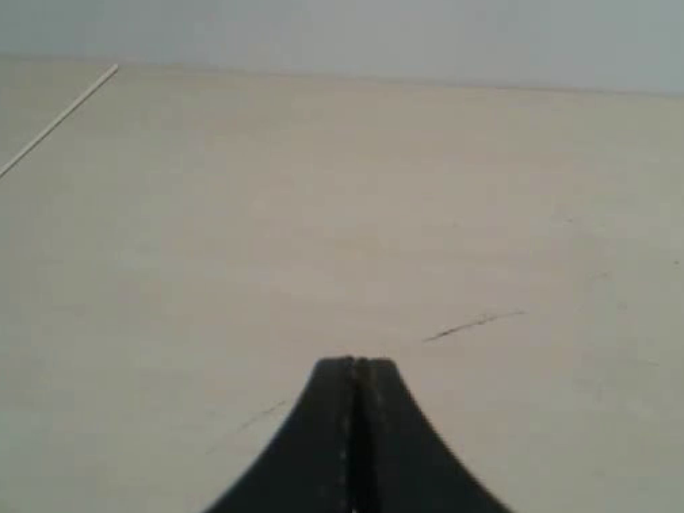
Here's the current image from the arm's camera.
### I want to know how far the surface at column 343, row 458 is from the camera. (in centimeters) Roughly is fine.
9 centimeters

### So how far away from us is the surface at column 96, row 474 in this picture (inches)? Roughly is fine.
13 inches

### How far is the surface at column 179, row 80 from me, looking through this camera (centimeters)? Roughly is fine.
68 centimeters

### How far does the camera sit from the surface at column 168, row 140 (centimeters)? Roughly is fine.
58 centimeters

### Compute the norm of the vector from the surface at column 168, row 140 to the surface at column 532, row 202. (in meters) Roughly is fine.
0.31 meters

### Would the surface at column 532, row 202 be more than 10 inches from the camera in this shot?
yes

